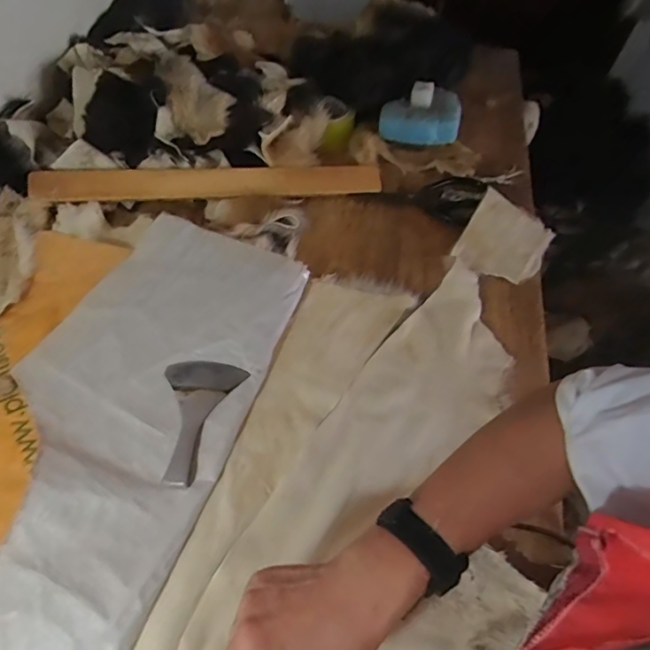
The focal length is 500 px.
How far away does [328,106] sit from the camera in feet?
2.618

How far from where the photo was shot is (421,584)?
0.331 meters

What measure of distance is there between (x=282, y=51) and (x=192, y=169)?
14.88 inches

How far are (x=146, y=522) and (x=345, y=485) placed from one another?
187mm

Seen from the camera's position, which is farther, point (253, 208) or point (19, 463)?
point (253, 208)

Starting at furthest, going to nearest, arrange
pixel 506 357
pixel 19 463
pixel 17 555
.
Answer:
pixel 506 357, pixel 19 463, pixel 17 555

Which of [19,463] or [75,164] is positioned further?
[75,164]

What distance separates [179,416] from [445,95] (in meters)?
0.668

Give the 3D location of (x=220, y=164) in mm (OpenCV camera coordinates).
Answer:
(-153, -237, 740)

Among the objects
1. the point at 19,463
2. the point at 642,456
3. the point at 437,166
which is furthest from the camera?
the point at 437,166

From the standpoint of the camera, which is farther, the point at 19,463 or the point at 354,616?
the point at 19,463

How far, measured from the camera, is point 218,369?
55.1 centimetres

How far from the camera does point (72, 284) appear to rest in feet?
2.026

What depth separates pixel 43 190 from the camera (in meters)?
0.673

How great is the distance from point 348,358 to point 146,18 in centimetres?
68.7

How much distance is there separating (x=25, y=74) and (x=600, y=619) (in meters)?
0.892

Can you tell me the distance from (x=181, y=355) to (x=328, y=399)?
171 mm

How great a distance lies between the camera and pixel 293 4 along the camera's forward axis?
1.859 metres

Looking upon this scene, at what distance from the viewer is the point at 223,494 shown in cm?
47.7

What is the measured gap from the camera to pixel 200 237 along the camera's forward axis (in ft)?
2.089

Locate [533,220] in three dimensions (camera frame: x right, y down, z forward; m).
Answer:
(0.301, -0.152, 0.725)

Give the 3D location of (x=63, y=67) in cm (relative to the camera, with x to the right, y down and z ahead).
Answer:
(-40.4, -39.7, 77.4)

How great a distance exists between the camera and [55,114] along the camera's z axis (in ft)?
2.442
